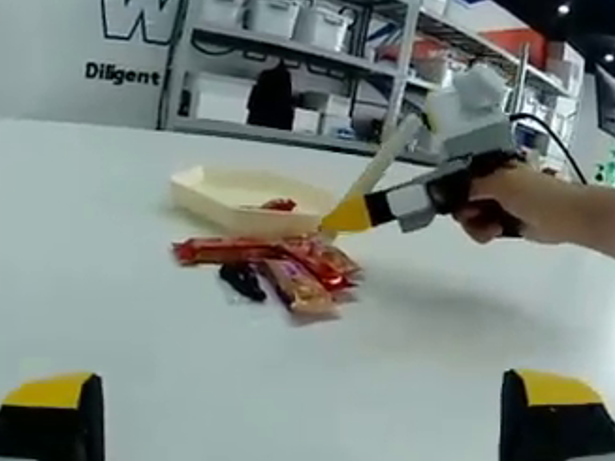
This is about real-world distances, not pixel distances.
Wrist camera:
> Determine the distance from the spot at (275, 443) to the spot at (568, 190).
28.8 centimetres or so.
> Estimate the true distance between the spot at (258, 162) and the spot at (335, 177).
Best guess: 17.4 centimetres.
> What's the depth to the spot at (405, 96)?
I'd estimate 304.5 centimetres.
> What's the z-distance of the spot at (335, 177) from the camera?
About 86.2 centimetres from the camera.
